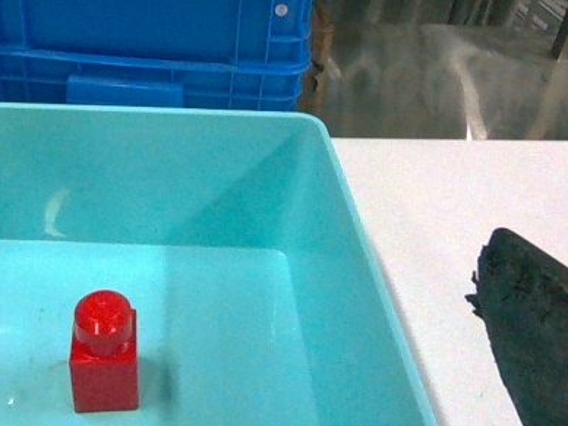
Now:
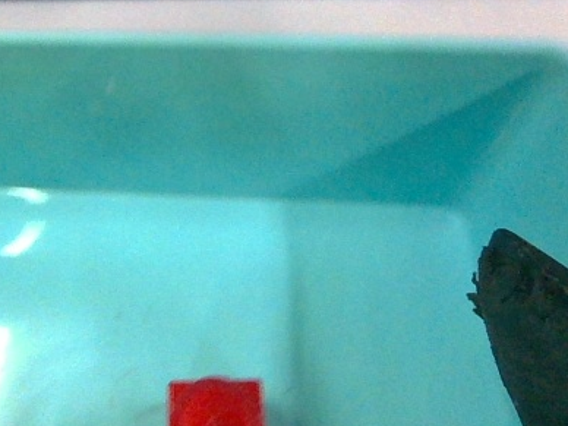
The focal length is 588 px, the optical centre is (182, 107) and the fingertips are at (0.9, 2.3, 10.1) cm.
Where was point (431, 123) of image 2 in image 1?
[249, 173]
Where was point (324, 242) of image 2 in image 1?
[191, 266]
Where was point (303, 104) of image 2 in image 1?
[172, 158]
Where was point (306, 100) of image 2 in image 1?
[173, 154]
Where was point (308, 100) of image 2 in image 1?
[174, 154]
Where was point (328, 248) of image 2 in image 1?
[194, 270]
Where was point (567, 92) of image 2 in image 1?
[316, 145]
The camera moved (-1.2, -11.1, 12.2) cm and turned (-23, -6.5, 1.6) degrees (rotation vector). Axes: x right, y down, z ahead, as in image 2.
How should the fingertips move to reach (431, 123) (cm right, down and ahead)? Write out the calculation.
Same point in image 1: (249, 173)
Lens distortion: small
Corrected for the turn = (249, 173) rotated by (23, 6.5, -1.6) degrees = (321, -73)
Parallax in y = -73 - 123 = -196 px
Pixels from centre = -73 - 107 = -180 px
Depth = (focal length · move down - pixels from centre · move ahead) / parallax = (588 · (-11.1) - (-180) · 12.2) / (-196) = (-6526.8 - (-2196)) / (-196) = -4330.8 / (-196) = 22.1 cm
Right of the camera = (x - centre x) · depth / focal length = (431 - 182) · 22.1 / 588 = 9.4 cm
Down from the camera = (y - centre y) · depth / focal length = (123 - 107) · 22.1 / 588 = 0.6 cm
Offset = (right, down, depth) - fingertips = (9.4, 0.6, 22.1) - (0.9, 2.3, 10.1) = (8.5, -1.7, 12.0) cm
Between the fingers? no
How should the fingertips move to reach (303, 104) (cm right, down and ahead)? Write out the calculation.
Same point in image 1: (172, 158)
Lens distortion: small
Corrected for the turn = (172, 158) rotated by (23, 6.5, -1.6) degrees = (239, -86)
Parallax in y = -86 - 104 = -190 px
Pixels from centre = -86 - 107 = -193 px
Depth = (focal length · move down - pixels from centre · move ahead) / parallax = (588 · (-11.1) - (-193) · 12.2) / (-190) = (-6526.8 - (-2354.6)) / (-190) = -4172.2 / (-190) = 22.0 cm
Right of the camera = (x - centre x) · depth / focal length = (303 - 182) · 22.0 / 588 = 4.5 cm
Down from the camera = (y - centre y) · depth / focal length = (104 - 107) · 22.0 / 588 = -0.1 cm
Offset = (right, down, depth) - fingertips = (4.5, -0.1, 22.0) - (0.9, 2.3, 10.1) = (3.6, -2.4, 11.9) cm
Between the fingers? no
